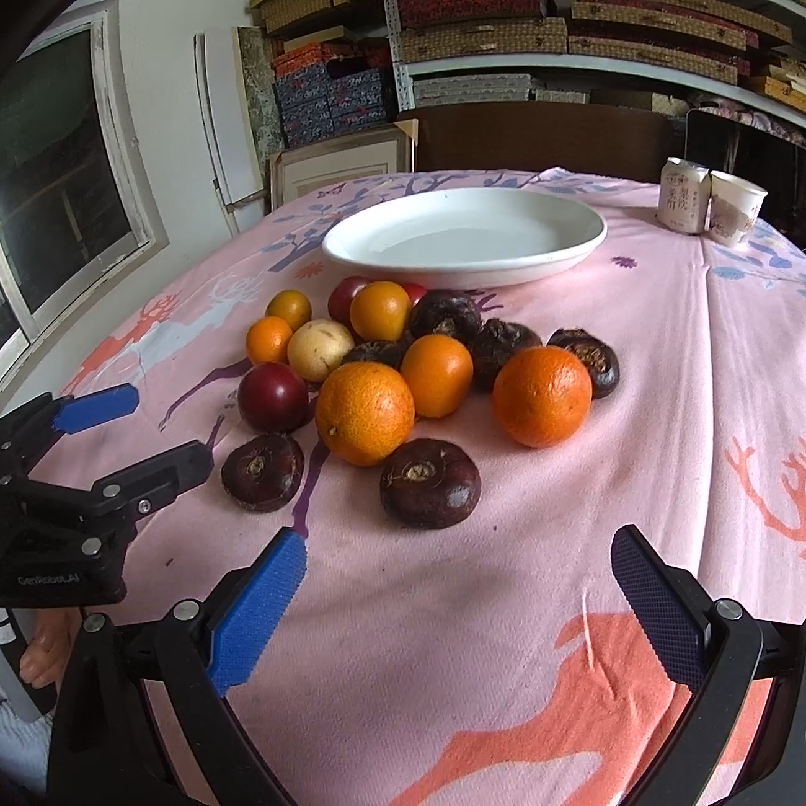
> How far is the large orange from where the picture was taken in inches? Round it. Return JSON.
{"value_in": 6}
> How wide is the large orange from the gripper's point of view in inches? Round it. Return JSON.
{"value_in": 2}
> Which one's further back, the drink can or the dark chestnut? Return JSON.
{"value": "drink can"}
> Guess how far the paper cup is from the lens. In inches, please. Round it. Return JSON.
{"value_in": 12}
